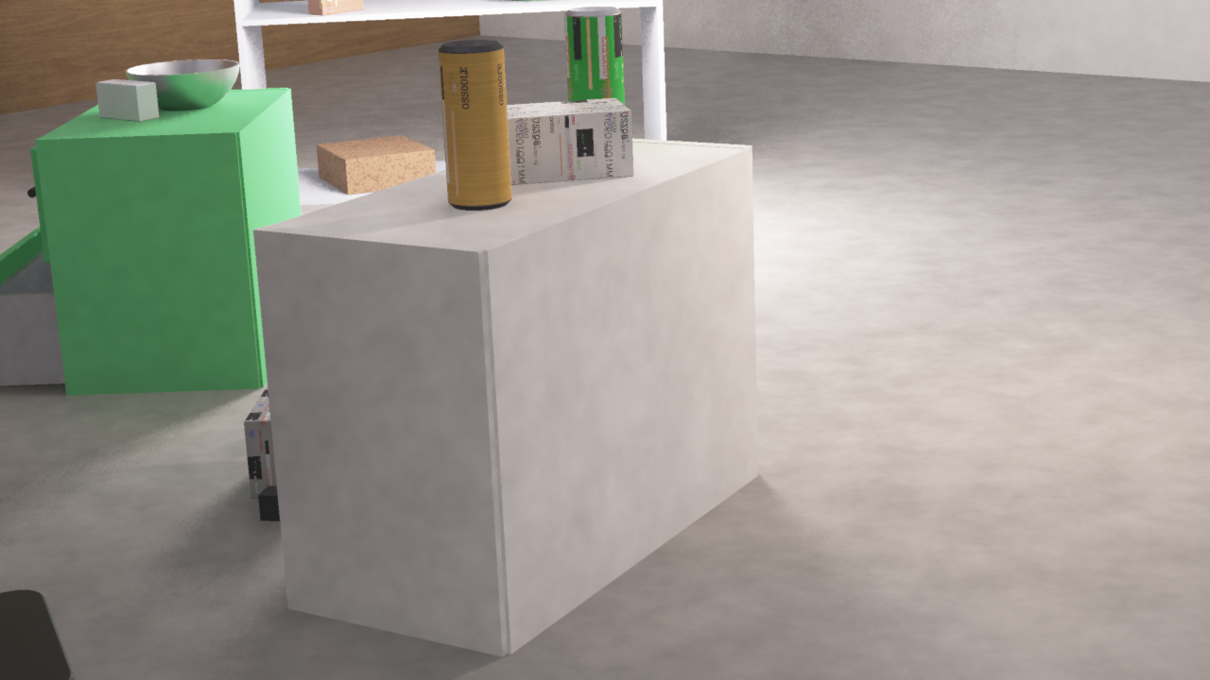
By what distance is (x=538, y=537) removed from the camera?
1510 millimetres

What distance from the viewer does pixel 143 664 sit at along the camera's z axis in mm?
1502

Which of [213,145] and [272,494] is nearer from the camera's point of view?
[272,494]

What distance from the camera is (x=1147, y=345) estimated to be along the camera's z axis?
2.24 m

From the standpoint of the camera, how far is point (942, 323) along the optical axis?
2.37 meters

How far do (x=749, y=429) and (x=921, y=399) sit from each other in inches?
12.55

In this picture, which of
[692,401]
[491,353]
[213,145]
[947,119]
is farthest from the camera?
[947,119]

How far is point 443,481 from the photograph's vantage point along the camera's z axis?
147.3 cm

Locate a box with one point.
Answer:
[569,141]

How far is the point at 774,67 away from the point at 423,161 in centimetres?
158.5

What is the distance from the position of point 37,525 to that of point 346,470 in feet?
1.47

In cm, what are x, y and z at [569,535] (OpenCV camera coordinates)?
(-2.9, 16.2, 155.3)

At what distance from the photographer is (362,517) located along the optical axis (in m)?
1.53

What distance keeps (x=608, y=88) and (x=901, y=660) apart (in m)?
0.61

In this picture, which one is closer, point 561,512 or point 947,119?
point 561,512

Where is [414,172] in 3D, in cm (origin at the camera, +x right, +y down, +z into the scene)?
(-33.5, -29.5, 331.3)

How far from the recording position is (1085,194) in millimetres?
3082

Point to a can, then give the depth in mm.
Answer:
(475, 124), 1522 mm

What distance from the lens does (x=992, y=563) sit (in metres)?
1.63
